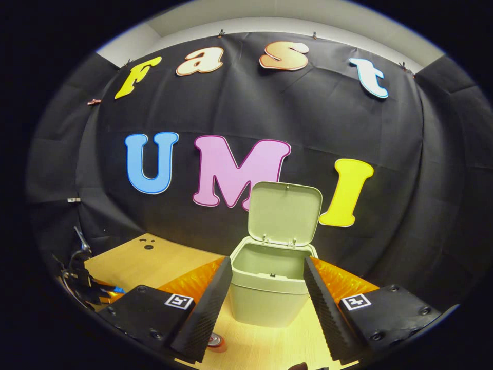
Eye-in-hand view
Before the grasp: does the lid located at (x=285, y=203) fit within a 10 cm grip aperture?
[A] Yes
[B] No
B

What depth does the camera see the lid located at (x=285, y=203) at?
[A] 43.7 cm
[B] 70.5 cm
A

